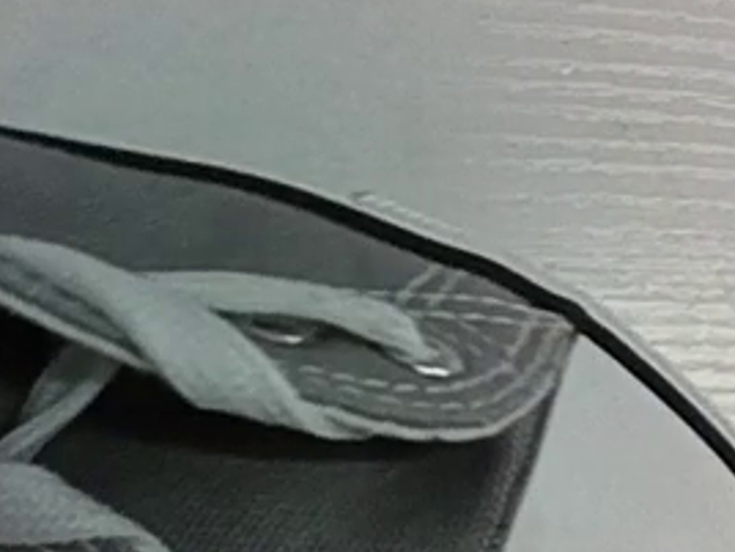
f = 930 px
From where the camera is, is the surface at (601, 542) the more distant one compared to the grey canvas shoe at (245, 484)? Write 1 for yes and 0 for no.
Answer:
1
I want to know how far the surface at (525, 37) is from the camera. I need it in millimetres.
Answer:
That's 153 millimetres.
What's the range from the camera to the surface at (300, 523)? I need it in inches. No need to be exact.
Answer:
It's about 4 inches away.
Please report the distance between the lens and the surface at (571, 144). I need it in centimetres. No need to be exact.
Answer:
Approximately 15 centimetres.
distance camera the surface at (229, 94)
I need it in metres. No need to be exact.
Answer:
I'd say 0.15 metres.
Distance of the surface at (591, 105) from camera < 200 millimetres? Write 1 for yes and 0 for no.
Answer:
1
